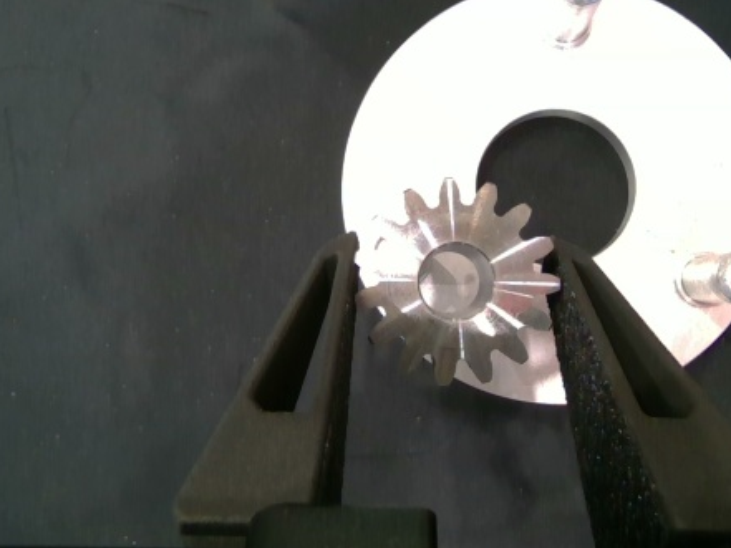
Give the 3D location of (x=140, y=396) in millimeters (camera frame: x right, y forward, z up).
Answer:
(-77, 191, -42)

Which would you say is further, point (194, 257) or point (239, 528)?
point (194, 257)

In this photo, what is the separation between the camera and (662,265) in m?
0.165

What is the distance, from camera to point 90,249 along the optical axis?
7.66 inches

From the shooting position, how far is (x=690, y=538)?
0.061m

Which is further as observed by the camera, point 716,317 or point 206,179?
point 206,179

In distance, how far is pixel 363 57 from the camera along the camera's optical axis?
0.186m

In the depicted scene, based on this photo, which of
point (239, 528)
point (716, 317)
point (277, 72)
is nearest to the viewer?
point (239, 528)

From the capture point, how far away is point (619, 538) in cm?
7.6

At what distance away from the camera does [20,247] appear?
0.649ft

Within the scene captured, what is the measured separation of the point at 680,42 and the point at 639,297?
86 millimetres

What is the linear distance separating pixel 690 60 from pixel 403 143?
0.099 metres

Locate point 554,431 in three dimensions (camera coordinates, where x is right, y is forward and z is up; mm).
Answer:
(63, 174, -52)

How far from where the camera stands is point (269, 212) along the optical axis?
0.188 meters

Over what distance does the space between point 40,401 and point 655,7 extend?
9.81 inches

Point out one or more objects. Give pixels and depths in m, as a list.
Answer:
- shiny gear (455,292): 0.106 m
- white disc (706,169): 0.166 m

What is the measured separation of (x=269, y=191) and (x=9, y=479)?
0.444 feet

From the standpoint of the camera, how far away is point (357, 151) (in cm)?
17.9
